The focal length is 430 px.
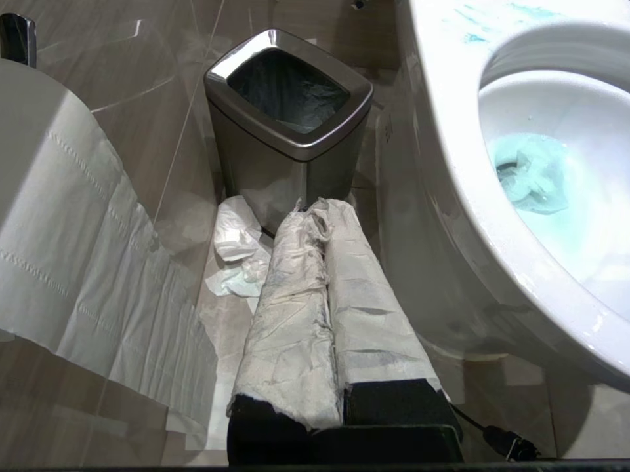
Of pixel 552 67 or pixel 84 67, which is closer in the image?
pixel 84 67

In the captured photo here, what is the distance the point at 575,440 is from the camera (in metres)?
0.739

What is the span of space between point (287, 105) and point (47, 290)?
2.049 ft

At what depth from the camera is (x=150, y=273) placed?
0.285 m

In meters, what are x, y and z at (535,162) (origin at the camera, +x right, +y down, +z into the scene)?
(0.318, -0.106, 0.645)

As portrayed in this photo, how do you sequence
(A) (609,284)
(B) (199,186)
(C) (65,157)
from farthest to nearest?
(B) (199,186) > (A) (609,284) > (C) (65,157)

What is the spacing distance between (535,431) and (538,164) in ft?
1.464

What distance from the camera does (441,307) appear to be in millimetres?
717

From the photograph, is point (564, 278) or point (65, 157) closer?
point (65, 157)

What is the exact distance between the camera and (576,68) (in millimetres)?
578

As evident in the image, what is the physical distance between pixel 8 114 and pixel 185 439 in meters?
0.620

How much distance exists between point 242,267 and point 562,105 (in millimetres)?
558

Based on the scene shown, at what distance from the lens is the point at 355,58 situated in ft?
3.725

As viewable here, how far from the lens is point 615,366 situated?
338mm

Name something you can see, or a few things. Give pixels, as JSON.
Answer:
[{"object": "steel bin", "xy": [290, 124]}]

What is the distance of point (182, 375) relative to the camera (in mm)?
396

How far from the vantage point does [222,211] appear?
0.841m

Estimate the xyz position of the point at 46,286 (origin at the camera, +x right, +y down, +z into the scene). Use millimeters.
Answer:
(-111, 21, 167)
